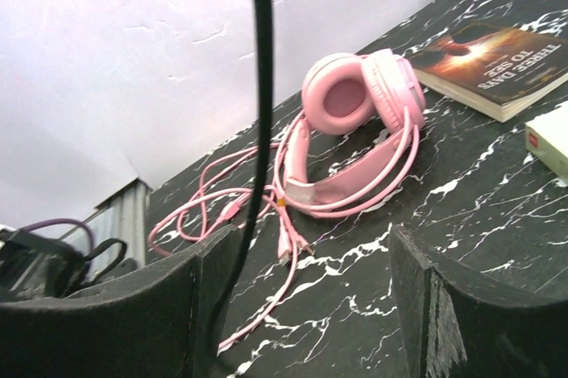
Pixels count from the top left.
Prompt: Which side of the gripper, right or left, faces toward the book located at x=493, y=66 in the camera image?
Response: Right

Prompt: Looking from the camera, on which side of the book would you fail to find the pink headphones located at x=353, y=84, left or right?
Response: Right

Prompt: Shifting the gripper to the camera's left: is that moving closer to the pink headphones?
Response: No

